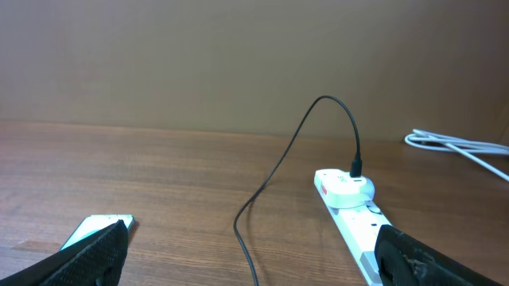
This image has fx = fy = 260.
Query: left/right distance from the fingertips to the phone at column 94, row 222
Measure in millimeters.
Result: Left by 212 millimeters.
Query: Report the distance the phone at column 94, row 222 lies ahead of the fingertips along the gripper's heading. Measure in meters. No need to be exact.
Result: 0.19 meters.
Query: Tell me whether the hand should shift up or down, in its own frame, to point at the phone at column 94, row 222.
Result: Down.
